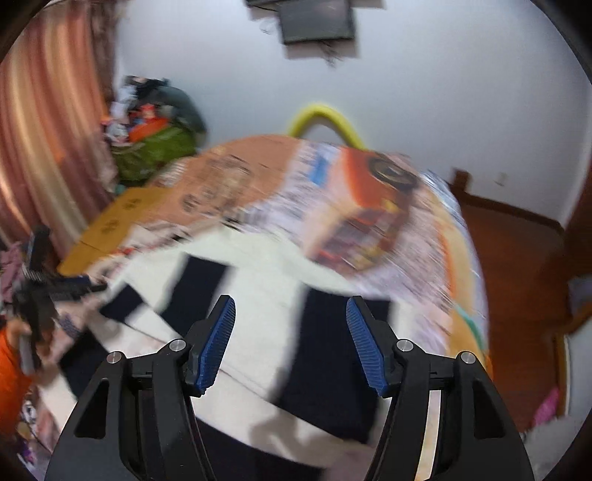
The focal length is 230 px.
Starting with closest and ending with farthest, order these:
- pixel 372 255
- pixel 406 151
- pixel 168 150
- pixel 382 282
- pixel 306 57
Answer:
1. pixel 382 282
2. pixel 372 255
3. pixel 306 57
4. pixel 406 151
5. pixel 168 150

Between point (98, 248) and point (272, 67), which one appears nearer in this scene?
point (98, 248)

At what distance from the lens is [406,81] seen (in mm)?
872

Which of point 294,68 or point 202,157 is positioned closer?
point 202,157

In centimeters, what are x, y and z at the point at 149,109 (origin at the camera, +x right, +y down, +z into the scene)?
(-93.7, -92.3, 112.4)

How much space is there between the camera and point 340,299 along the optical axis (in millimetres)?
253

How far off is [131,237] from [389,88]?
4.474 feet

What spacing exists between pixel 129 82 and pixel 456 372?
88.42 inches

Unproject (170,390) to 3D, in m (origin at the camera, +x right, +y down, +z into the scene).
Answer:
(-0.035, 0.043, 0.052)

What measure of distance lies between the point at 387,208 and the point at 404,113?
3.251ft

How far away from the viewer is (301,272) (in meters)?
0.293

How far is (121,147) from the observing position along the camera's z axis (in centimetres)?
123.3

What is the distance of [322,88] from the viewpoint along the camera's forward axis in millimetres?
1076

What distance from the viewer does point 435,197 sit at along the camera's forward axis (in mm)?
468

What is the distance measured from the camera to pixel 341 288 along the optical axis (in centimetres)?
26.7

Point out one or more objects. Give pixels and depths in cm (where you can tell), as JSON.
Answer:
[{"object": "wooden ledge", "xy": [460, 182], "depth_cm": 61.4}, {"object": "pink curtain", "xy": [44, 148]}, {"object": "yellow hoop", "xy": [326, 118]}]

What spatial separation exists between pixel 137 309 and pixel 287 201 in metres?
0.330

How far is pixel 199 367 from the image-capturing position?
0.217 feet
